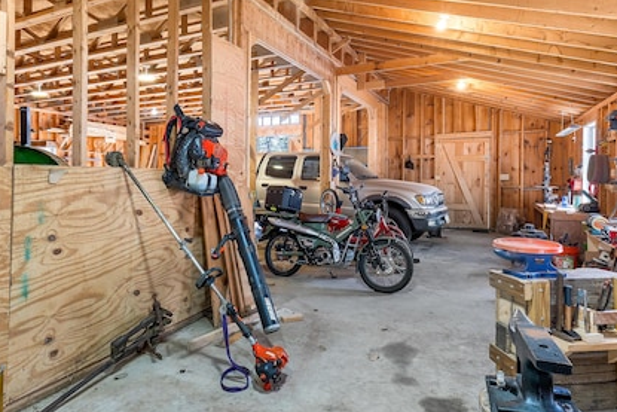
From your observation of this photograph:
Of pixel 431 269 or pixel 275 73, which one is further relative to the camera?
pixel 275 73

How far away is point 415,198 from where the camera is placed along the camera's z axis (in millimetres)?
6710

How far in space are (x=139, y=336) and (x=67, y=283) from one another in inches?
24.9

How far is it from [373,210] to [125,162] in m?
2.79

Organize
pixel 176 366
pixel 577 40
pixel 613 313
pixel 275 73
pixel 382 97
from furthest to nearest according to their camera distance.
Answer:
pixel 382 97 → pixel 275 73 → pixel 577 40 → pixel 176 366 → pixel 613 313

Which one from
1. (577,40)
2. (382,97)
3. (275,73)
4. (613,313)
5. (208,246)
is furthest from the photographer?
(382,97)

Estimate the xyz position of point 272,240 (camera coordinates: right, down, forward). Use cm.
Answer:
(-46, 41, 507)

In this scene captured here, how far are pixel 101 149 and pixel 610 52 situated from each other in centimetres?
1328

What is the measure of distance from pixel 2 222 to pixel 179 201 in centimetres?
141

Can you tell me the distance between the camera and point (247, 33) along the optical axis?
14.0 ft

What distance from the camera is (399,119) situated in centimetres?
1049

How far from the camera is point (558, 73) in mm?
5806

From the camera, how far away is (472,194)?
980cm

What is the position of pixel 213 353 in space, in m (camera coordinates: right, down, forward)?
(-0.69, 1.04, 2.95)

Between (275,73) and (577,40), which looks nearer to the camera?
(577,40)

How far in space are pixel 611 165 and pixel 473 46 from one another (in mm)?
2590

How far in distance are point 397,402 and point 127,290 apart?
73.3 inches

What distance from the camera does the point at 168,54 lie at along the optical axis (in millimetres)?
3324

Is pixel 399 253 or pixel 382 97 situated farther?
pixel 382 97

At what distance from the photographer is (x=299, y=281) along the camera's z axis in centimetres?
501

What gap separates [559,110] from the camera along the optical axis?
27.2ft

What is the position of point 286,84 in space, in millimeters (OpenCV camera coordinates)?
(-440, -2264, 7531)

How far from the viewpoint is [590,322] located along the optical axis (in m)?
2.31
